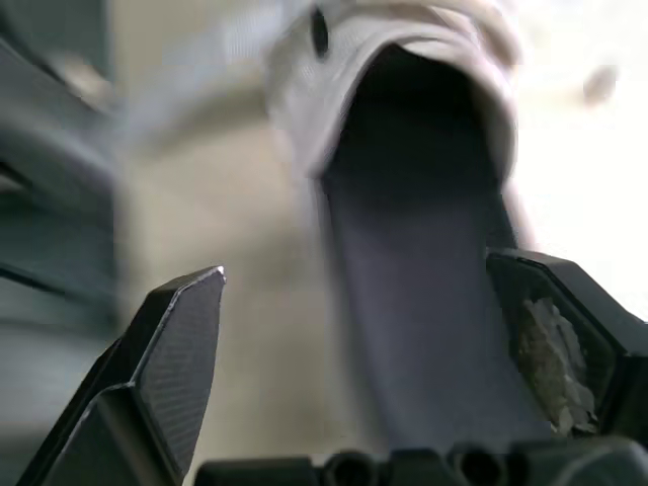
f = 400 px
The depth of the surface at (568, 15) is 24cm.
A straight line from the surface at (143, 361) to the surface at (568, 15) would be 29cm long.
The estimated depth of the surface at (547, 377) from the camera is 7cm.
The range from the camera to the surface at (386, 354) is 12cm.
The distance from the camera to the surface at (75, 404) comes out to 6cm.
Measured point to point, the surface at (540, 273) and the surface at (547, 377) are 2cm apart.
